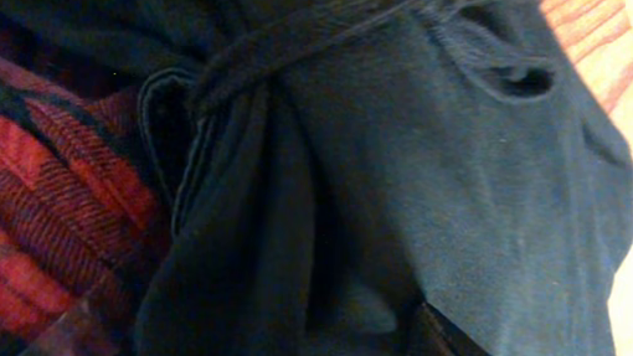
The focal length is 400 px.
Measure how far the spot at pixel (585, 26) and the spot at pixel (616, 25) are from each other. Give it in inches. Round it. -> approximately 1 in
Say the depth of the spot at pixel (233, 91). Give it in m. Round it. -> approximately 0.10 m
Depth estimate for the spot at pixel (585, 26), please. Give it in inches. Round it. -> approximately 9 in
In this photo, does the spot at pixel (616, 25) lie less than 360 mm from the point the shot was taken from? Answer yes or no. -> yes
